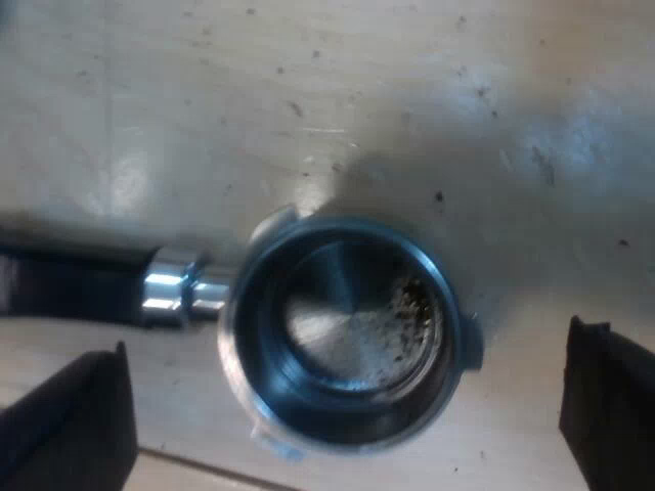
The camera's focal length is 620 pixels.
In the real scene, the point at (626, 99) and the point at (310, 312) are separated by ten centimetres, point to point.
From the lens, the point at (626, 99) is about sixteen centimetres away.
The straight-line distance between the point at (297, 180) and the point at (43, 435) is twelve centimetres.
